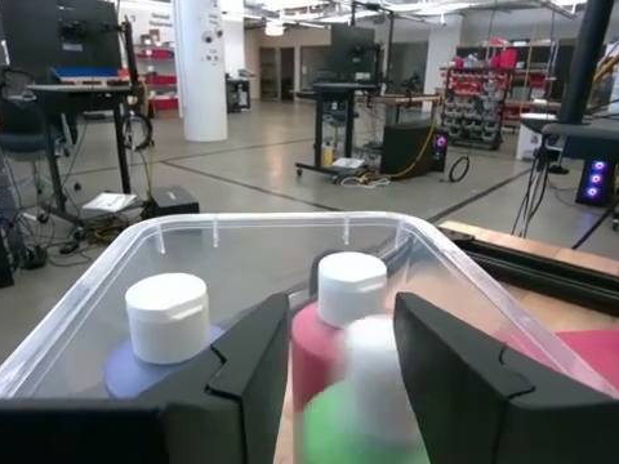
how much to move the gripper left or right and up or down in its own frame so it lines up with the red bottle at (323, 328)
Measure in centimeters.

left 0.4 centimeters, down 3.3 centimeters

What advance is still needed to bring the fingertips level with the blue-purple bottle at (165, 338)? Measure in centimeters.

around 2.0 centimeters

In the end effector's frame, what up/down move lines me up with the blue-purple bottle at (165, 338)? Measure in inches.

down 0.9 inches

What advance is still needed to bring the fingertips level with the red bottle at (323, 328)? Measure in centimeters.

around 4.4 centimeters

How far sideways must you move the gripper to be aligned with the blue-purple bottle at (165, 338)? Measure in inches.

left 2.2 inches

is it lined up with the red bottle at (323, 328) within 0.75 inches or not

no

